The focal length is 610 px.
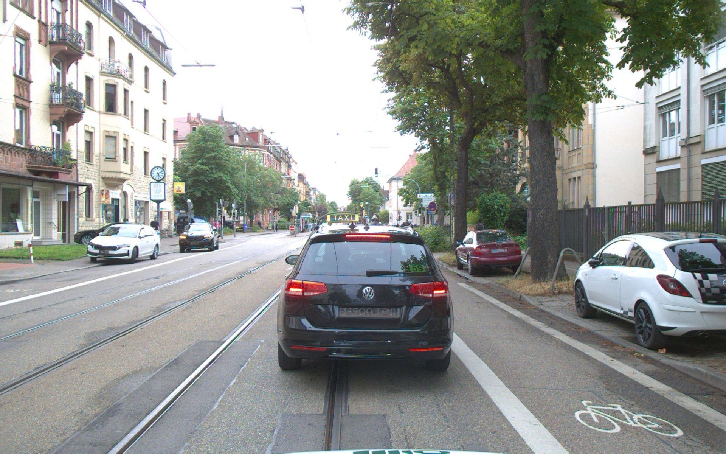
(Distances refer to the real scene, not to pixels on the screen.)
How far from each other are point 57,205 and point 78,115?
5.41 m

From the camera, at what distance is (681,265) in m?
7.94

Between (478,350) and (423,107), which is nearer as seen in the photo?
(478,350)

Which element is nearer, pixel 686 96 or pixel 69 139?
pixel 686 96

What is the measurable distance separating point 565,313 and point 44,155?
3210cm

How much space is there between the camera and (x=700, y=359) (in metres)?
7.22

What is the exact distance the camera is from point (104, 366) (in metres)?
6.56

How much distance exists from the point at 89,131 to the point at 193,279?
27902 millimetres

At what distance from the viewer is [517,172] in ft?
144

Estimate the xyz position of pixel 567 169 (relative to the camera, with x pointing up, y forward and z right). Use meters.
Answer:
(3.48, 41.42, 13.46)

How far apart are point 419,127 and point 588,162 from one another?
11.4 meters

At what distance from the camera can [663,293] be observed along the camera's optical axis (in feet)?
25.9

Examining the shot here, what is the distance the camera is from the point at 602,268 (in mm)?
9796

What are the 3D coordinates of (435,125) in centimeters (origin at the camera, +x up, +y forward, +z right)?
(560, 3674, 399)

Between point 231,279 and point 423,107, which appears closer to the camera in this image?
point 231,279

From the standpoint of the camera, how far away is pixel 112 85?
42497 mm

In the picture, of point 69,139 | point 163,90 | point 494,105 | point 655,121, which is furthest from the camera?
point 163,90

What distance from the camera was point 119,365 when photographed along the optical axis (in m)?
6.59

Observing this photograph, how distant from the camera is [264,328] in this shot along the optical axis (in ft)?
29.0

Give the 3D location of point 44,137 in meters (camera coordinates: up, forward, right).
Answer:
(4.61, 34.36, -18.28)

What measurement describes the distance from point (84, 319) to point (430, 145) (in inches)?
1076

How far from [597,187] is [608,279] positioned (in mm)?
30532

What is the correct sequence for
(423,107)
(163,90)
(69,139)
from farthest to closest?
(163,90) → (69,139) → (423,107)
